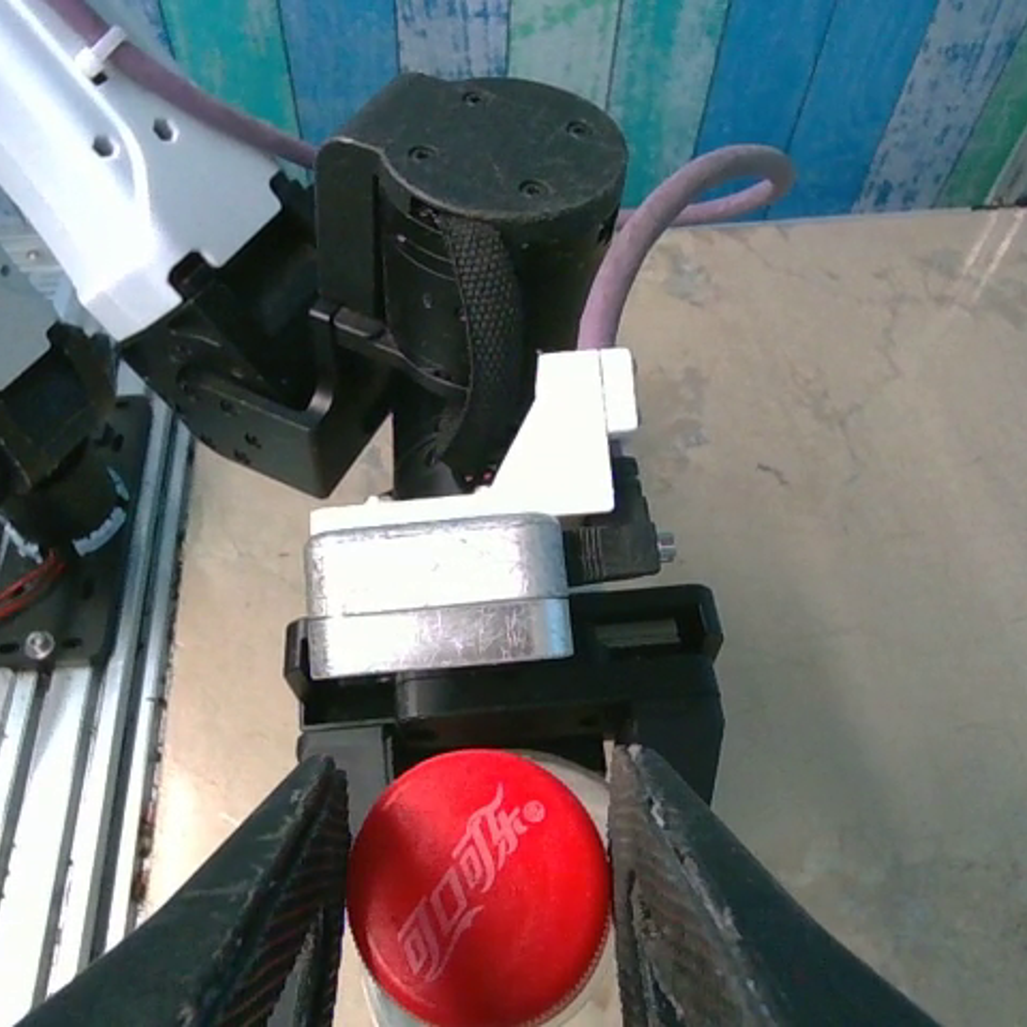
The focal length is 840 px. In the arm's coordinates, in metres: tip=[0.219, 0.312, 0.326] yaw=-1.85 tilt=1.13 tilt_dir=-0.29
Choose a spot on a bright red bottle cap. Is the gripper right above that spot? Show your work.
Bright red bottle cap: at (478, 882)
Going straight down, the gripper lands at: (479, 794)
Error right in the picture: about -0.001 m
Error up in the picture: about -0.011 m
Picture right, in the arm's axes = (cos(yaw), sin(yaw)) = (cos(-1.85), sin(-1.85)) = (-0.276, -0.961)
Picture up, in the arm's axes = (-sin(yaw), cos(yaw)) = (0.961, -0.276)
Move = error right * picture right + error up * picture up = -0.001 * (-0.276, -0.961) + (-0.011) * (0.961, -0.276) = (-0.010, 0.004) m
New position = tip + move = (0.219, 0.312) + (-0.010, 0.004) = (0.209, 0.316) m
Length of the move = sqrt((-0.010)^2 + 0.004^2) = 0.011 m
Lined up (within 0.02 m)? 0.011 < 0.02, so yes
